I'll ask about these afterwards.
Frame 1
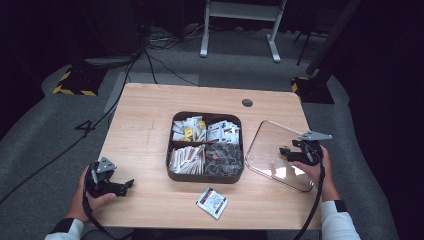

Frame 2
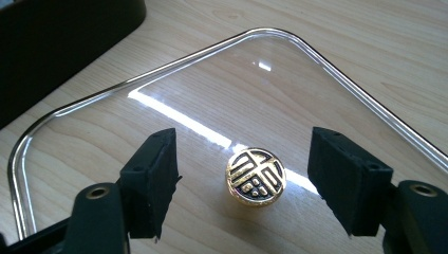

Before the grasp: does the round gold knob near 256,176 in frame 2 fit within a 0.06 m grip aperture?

Yes.

